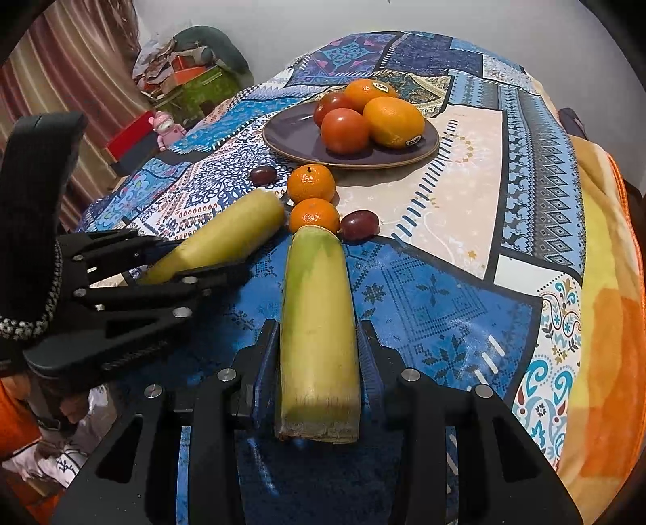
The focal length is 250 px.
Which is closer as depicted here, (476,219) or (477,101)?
(476,219)

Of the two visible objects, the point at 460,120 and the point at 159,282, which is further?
the point at 460,120

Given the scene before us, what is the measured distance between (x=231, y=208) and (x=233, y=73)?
1702 millimetres

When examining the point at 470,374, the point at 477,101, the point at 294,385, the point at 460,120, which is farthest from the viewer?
the point at 477,101

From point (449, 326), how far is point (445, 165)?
15.4 centimetres

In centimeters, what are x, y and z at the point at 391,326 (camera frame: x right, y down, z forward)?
(4.2, 3.2, 13.0)

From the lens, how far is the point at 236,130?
32.0cm

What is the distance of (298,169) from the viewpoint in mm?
181

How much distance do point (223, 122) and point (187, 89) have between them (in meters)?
1.15

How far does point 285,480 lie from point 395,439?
0.06 m

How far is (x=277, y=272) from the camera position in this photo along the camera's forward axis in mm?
162

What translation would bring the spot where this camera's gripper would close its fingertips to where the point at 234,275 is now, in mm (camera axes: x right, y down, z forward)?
(-52, -32, 22)

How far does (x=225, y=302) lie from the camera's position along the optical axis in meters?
0.15

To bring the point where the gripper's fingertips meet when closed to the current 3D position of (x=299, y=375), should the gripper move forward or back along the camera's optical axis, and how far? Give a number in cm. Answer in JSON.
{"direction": "back", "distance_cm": 4.3}

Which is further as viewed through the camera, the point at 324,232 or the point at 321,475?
the point at 324,232

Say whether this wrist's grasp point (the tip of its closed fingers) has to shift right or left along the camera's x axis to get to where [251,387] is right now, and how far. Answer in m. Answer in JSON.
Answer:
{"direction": "left", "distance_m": 0.022}

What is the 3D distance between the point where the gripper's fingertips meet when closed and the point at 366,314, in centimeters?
3.1

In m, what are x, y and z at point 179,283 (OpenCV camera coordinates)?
(-0.070, 0.007, 0.114)

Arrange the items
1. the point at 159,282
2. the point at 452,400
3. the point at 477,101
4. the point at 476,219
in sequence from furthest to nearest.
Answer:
1. the point at 477,101
2. the point at 476,219
3. the point at 159,282
4. the point at 452,400

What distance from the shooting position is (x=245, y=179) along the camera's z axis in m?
0.23

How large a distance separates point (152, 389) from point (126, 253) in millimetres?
104

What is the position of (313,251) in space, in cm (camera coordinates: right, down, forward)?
(-0.1, -0.9, 13.0)

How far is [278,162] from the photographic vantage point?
0.763 feet

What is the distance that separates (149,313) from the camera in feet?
0.29

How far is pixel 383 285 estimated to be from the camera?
144 mm

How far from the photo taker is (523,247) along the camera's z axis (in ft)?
0.43

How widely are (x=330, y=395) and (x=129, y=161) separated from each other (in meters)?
1.16
